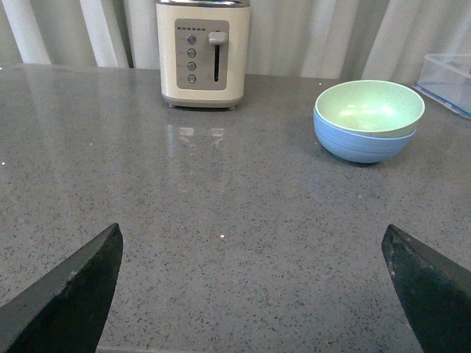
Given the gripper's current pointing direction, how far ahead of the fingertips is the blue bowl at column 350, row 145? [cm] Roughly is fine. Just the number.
27

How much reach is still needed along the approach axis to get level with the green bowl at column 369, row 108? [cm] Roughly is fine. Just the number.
37

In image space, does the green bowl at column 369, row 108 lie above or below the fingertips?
above

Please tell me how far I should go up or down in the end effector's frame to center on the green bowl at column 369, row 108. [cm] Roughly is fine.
down 8

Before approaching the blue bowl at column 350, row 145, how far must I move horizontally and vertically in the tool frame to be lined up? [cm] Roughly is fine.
right 15 and down 10

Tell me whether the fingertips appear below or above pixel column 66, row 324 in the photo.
above

